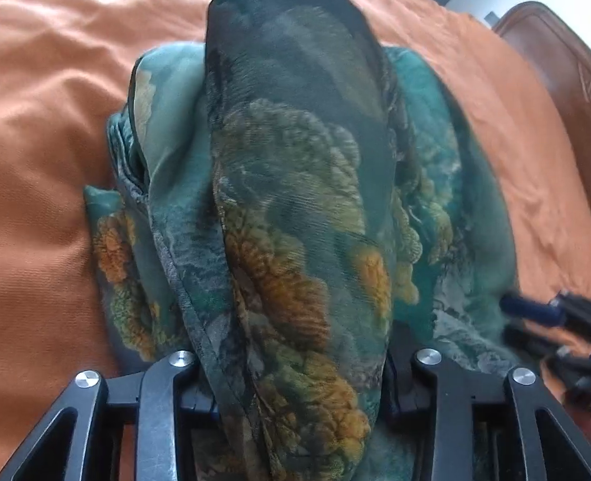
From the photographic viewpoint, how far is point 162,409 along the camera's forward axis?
0.064 m

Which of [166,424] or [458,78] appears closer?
[166,424]

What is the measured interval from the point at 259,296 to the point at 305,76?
0.055 meters

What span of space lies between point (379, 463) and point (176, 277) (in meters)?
0.080

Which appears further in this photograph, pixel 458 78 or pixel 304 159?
pixel 458 78

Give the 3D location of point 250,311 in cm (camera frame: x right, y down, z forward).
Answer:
(-1.1, 1.7, 7.6)

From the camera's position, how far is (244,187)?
0.074 metres

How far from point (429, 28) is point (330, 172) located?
103.2 centimetres

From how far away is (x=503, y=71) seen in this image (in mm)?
956

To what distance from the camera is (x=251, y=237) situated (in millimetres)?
74

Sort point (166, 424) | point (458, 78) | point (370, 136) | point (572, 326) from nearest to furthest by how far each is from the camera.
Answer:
point (166, 424)
point (370, 136)
point (572, 326)
point (458, 78)

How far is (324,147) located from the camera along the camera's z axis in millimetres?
74

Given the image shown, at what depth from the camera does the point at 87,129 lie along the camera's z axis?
144 millimetres

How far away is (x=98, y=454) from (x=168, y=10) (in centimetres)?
30.4

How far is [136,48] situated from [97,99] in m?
0.064

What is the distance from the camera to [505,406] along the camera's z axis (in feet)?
0.208

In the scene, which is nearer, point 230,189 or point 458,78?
point 230,189

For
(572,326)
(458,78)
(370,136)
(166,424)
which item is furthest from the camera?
(458,78)

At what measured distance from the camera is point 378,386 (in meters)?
0.076

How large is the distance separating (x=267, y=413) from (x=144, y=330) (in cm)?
8.2

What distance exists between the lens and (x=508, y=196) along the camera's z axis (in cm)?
47.3

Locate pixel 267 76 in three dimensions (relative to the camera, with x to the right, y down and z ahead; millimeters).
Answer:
(-7, -40, 74)

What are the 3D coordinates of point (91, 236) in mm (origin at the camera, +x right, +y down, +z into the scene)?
(-96, 0, 133)
